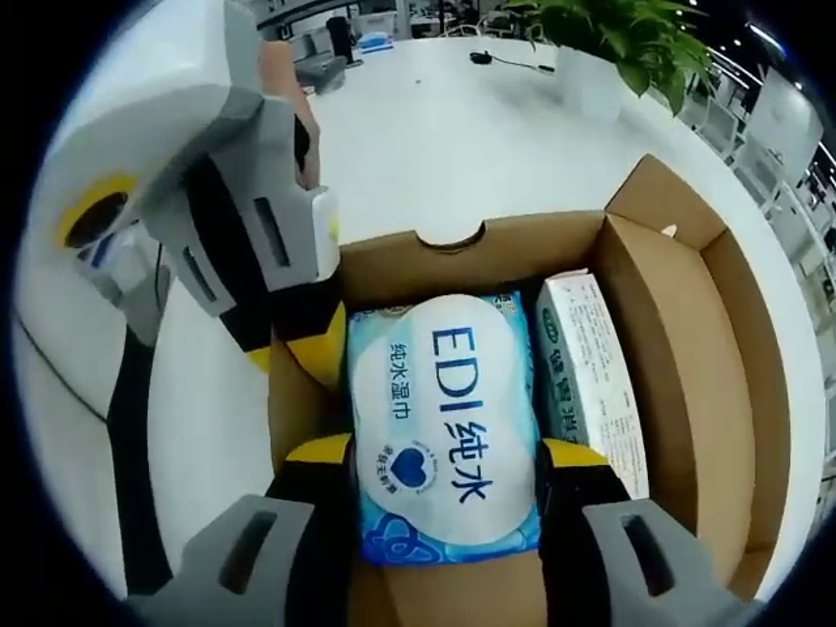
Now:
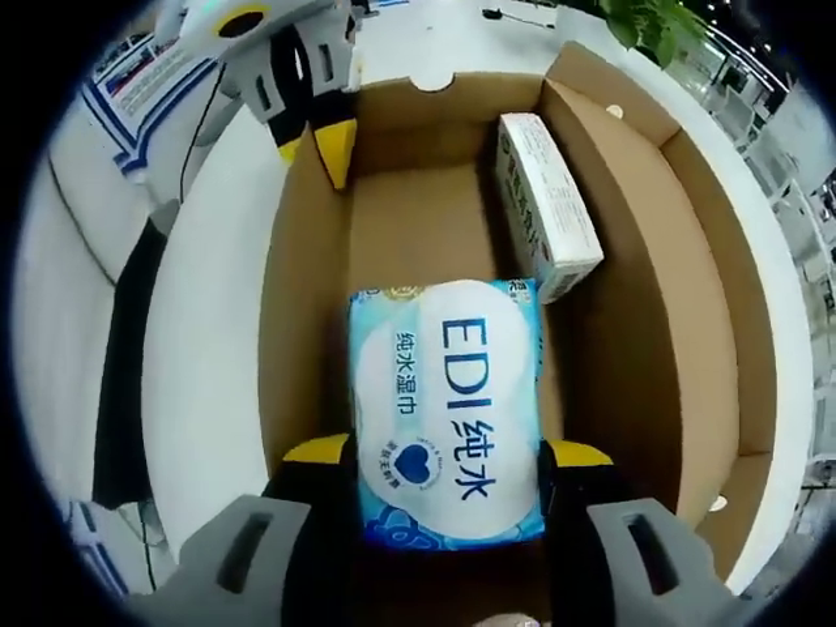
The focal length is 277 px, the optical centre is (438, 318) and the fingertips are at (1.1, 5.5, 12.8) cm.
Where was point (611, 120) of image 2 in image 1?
[662, 242]
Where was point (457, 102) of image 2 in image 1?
[485, 258]
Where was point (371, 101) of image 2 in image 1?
[360, 263]
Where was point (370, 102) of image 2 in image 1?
[358, 264]
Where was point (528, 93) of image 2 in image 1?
[581, 238]
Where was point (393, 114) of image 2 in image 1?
[393, 275]
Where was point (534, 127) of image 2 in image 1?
[589, 298]
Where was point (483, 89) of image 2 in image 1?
[522, 239]
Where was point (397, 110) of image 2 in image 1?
[399, 270]
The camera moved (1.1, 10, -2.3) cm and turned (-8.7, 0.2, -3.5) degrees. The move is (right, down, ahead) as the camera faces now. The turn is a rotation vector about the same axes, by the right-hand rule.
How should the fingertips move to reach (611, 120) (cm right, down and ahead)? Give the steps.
Same point in image 1: (662, 242)
Lens distortion: too large to triangulate
Depth by eye ≈ 13.5 cm
Right of the camera ≈ 12.9 cm
Down from the camera ≈ -14.8 cm
From the fingertips = (right, down, depth) − fingertips = (12.9, -14.8, 13.5) − (1.1, 5.5, 12.8) = (11.8, -20.3, 0.7) cm
Would closing now pinch that exact spot? no
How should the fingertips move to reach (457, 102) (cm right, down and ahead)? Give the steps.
Same point in image 1: (485, 258)
Lens distortion: too large to triangulate
Depth by eye ≈ 14.4 cm
Right of the camera ≈ 1.3 cm
Down from the camera ≈ -14.6 cm
From the fingertips = (right, down, depth) − fingertips = (1.3, -14.6, 14.4) − (1.1, 5.5, 12.8) = (0.2, -20.1, 1.6) cm
Would closing now pinch that exact spot? no
